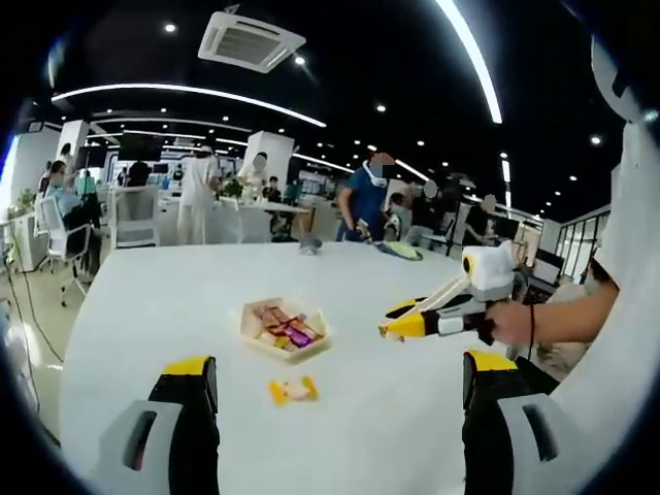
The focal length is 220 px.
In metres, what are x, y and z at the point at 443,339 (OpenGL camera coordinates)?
(0.311, -0.242, -0.539)

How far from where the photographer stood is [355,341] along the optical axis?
487mm

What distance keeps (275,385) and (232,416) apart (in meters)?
0.10

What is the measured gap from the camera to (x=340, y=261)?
3.595 ft

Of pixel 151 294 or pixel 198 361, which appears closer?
pixel 198 361

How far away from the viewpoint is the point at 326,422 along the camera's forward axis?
0.863 ft

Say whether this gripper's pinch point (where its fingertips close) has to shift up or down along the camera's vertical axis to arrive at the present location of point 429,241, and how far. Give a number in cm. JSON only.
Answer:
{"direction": "up", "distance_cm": 19.4}

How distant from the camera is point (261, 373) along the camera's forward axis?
0.34 m

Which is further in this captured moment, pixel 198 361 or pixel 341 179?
pixel 341 179

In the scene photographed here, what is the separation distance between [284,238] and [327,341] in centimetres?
410.0

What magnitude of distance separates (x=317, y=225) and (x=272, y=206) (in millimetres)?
2094

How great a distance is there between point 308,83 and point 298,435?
4.03 m

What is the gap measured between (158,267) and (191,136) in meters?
6.15

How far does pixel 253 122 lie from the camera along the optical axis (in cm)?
452.9

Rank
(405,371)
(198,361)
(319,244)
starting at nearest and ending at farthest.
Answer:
(198,361) < (405,371) < (319,244)

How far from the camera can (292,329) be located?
1.476 ft

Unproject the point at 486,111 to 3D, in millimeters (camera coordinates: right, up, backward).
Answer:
(2259, 2149, -2148)

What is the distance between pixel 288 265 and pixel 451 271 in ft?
3.57

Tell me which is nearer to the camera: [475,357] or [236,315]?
[475,357]

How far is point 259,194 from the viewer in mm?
3639

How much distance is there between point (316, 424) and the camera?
10.09 inches

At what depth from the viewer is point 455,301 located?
0.27m

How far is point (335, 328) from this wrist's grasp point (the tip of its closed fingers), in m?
0.43

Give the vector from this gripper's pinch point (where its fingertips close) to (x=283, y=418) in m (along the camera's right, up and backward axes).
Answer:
(-0.076, -0.194, -0.131)

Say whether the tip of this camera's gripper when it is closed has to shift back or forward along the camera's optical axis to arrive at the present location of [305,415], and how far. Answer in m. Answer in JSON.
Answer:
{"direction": "forward", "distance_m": 0.146}

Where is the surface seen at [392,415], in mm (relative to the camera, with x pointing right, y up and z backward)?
(96, -270, -289)

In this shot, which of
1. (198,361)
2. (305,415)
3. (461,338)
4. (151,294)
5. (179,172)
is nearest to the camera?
(198,361)
